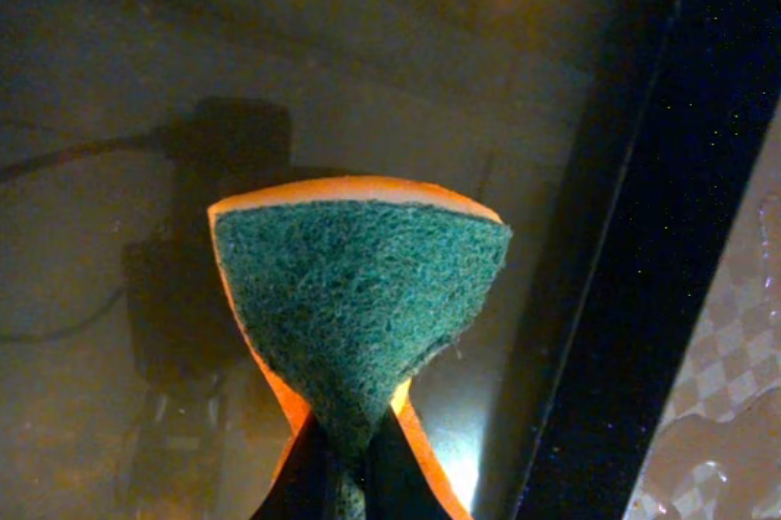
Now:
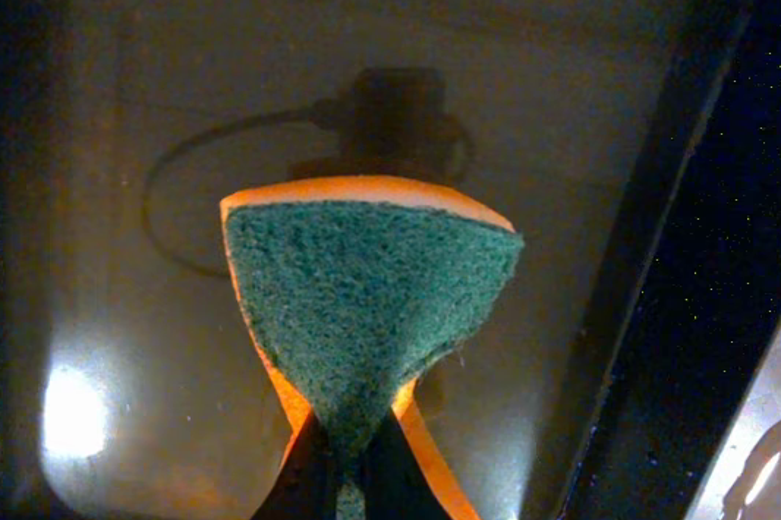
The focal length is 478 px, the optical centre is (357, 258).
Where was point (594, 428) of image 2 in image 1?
[552, 407]
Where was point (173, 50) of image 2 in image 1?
[183, 37]
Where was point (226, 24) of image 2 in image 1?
[243, 17]
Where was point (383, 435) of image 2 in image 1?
on the gripper
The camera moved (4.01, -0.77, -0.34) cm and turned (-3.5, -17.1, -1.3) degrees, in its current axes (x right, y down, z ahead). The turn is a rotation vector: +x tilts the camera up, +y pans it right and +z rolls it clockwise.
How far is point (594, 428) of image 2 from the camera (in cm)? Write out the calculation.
Same point in image 1: (552, 407)
Lens distortion: small
Corrected for the turn = (552, 407) rotated by (3.5, 17.1, 1.3) degrees = (738, 407)
Disparity in x = 738 - 594 = 144 px
Pixels from centre = 738 - 357 = 381 px
Depth = (focal length × move right - pixels from centre × move ahead) / disparity = (478 × 4.01 - 381 × (-0.34)) / 144 = (1916.78 - (-129.54)) / 144 = 2046.32 / 144 = 14.2 cm
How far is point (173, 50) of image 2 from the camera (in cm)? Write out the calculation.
Same point in image 1: (183, 37)
Lens distortion: small
Corrected for the turn = (183, 37) rotated by (3.5, 17.1, 1.3) degrees = (335, 13)
Disparity in x = 335 - 173 = 162 px
Pixels from centre = 335 - 357 = -22 px
Depth = (focal length × move right - pixels from centre × move ahead) / disparity = (478 × 4.01 - (-22) × (-0.34)) / 162 = (1916.78 - 7.48) / 162 = 1909.3 / 162 = 11.8 cm
